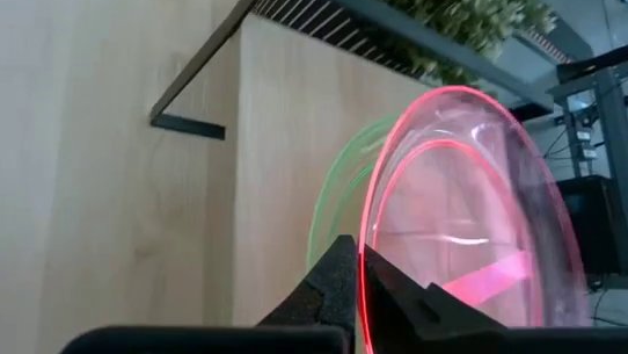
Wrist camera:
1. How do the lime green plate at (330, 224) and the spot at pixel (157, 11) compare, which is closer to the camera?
The lime green plate at (330, 224) is closest.
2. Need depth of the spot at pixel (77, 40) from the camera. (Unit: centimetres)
Roughly 24.6cm.
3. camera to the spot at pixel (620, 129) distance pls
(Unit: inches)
About 80.0in.
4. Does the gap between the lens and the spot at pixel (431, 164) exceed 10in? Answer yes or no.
No
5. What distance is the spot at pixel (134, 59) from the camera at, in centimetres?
About 26.6cm.
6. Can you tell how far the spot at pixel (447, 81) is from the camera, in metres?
The spot at pixel (447, 81) sits about 0.223m away.
